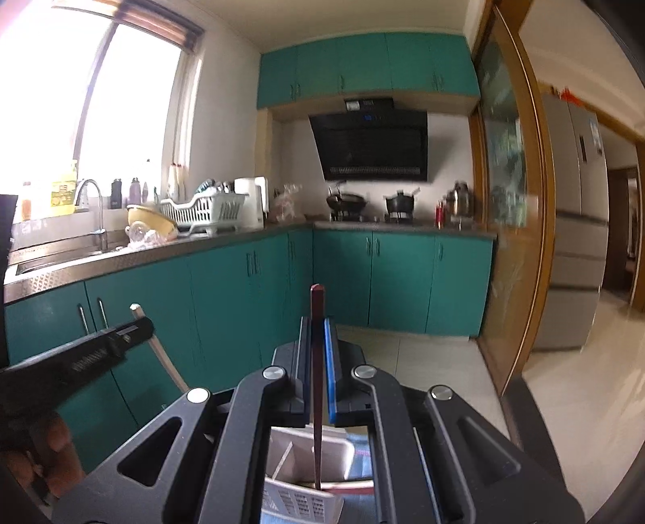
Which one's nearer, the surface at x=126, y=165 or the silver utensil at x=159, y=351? silver utensil at x=159, y=351
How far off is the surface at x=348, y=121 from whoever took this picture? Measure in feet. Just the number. 5.6
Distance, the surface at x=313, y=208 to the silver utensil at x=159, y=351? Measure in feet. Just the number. 7.2
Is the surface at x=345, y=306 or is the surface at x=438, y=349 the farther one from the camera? surface at x=345, y=306
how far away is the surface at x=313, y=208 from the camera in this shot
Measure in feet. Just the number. 7.5
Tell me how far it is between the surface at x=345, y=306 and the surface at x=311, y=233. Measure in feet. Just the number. 1.9
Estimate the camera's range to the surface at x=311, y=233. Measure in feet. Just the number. 5.8
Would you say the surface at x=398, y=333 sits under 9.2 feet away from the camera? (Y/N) Y.
